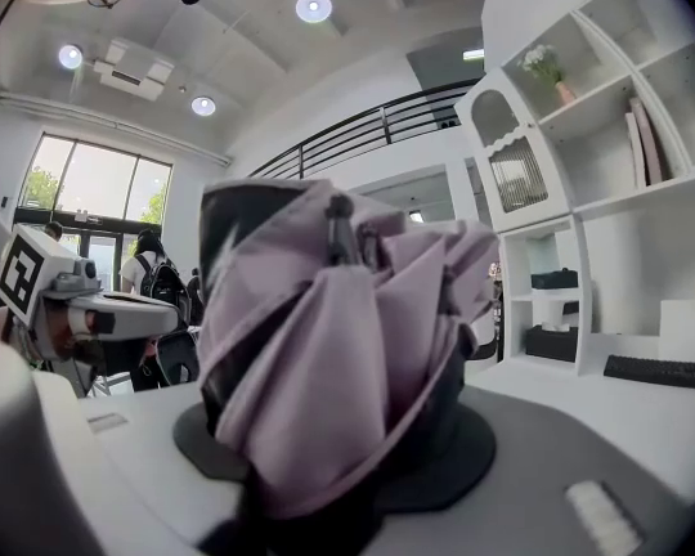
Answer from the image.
dist pixel (196, 119) to pixel (498, 191)? [metres] Leave out the unit. -> 6.16
What's the distance from my viewpoint to pixel (375, 166)? [metres] Leave out the unit. -> 2.24
what is distance of pixel (498, 191) to the camera
[metres] Leave out the unit. -> 0.63
Say the depth of pixel (331, 129). [metres] Leave out the unit. -> 2.71
Is pixel (379, 102) less than 5 m away from where the picture was taken? Reply YES or NO. -> YES
What's the camera's distance to pixel (339, 143)? [metres] Leave out the unit. -> 2.67
Depth estimate for pixel (196, 119), please. [metres] Leave out the unit. -> 3.15
